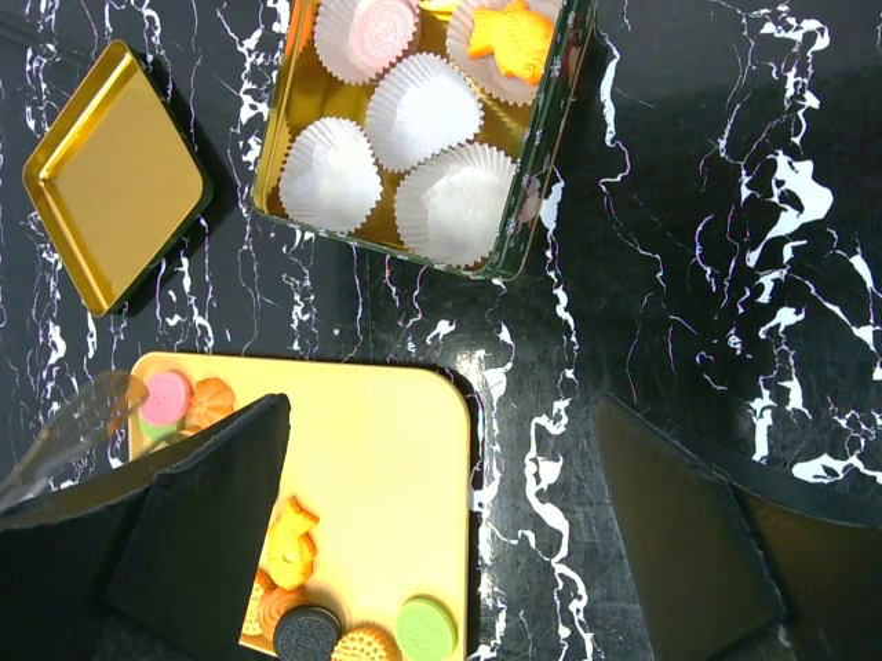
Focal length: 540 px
Would the gripper have to move left or right to meet the orange cookie at 277,602?
=> left
Does the pink cookie at 167,405 lie closer than 80 cm to the tips of the claw?
=> Yes
In this picture, how far from the camera is the orange cookie at 277,602 (centimetres)? Number only.
=> 38.7
